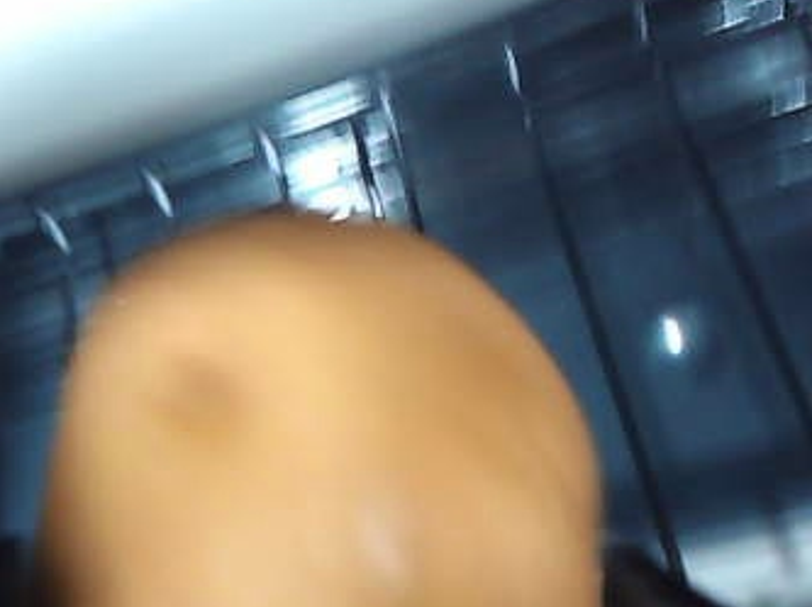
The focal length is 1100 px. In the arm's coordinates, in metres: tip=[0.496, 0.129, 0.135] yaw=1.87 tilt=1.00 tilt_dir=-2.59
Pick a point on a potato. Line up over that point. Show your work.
Potato: pixel (320, 586)
Where the gripper would land: (326, 562)
Gap right in the picture: about 0.012 m
Gap up in the picture: about -0.017 m
Picture right, in the arm's axes = (cos(yaw), sin(yaw)) = (cos(1.87), sin(1.87)) = (-0.295, 0.956)
Picture up, in the arm's axes = (-sin(yaw), cos(yaw)) = (-0.956, -0.295)
Move = gap right * picture right + gap up * picture up = 0.012 * (-0.295, 0.956) + (-0.017) * (-0.956, -0.295) = (0.013, 0.016) m
Goal = tip + move = (0.496, 0.129) + (0.013, 0.016) = (0.509, 0.145) m
Distance to move = sqrt(0.013^2 + 0.016^2) = 0.021 m
Already lined up (within 0.02 m)? 0.021 >= 0.02, so no
